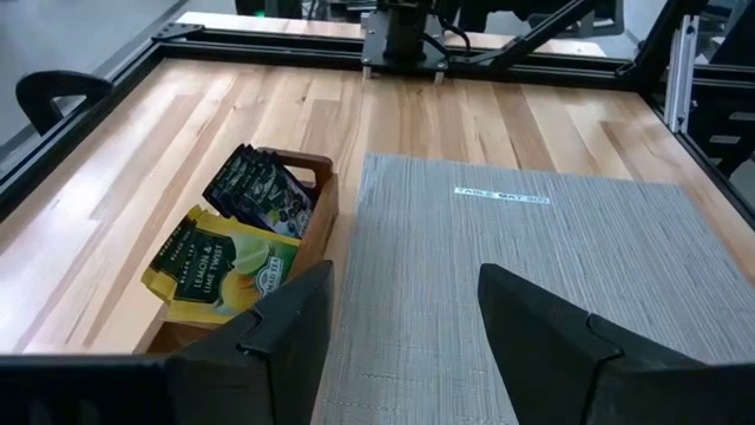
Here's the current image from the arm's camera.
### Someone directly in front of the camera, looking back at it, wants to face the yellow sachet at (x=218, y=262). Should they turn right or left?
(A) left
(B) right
(B)

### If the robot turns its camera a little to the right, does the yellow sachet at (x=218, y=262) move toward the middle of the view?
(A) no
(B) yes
(A)

